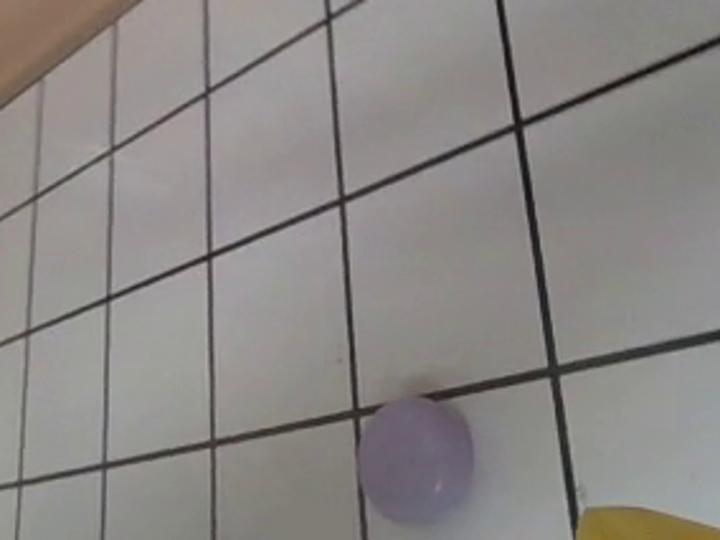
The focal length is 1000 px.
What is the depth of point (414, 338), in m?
0.421
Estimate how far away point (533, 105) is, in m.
0.401
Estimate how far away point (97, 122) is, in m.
0.680
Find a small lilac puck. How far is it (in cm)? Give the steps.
Location: (414, 457)
Opposite edges: (417, 394), (417, 526)
Apparent span = 526 - 394 = 132 px
Actual span ≈ 5.0 cm
Distance = focal length * actual span / apparent span = 1000 * 5.0 / 132 = 37.9 cm
